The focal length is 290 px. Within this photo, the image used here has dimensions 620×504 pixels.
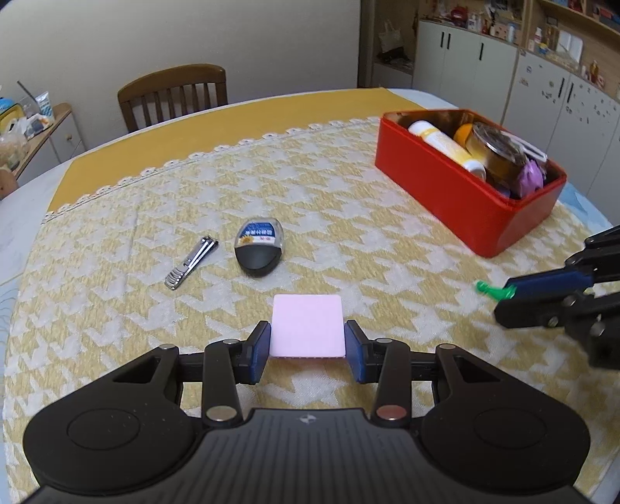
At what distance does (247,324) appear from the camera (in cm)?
19.2

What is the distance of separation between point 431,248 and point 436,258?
0.041ft

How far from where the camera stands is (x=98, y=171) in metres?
0.350

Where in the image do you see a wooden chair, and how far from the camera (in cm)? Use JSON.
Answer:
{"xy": [173, 95], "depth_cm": 89.0}

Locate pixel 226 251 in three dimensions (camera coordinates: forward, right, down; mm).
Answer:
(238, -68, -7)

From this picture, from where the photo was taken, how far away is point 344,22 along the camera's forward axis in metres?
0.979

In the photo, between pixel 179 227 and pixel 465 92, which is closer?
pixel 179 227

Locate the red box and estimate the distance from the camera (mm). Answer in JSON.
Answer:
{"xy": [457, 194], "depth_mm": 229}

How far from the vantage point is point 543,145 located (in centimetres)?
135.3

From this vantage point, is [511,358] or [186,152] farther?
[186,152]

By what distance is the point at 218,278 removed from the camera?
21.8 centimetres

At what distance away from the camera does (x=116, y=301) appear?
0.201 m

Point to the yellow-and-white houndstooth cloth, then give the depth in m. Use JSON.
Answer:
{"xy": [349, 248], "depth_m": 0.239}

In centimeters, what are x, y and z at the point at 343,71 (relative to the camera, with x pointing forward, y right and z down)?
(117.2, 17.2, -89.4)

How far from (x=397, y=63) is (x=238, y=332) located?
10.185 feet

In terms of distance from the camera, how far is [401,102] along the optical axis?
1.640 feet

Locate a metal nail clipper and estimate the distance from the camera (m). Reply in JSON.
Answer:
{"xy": [192, 263], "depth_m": 0.222}

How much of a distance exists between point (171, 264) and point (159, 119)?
39.88 inches

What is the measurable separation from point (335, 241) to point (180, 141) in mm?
308

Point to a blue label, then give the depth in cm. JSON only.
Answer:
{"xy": [261, 230], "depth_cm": 22.9}

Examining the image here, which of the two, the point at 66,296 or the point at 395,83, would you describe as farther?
the point at 395,83

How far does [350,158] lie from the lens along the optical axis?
13.33 inches
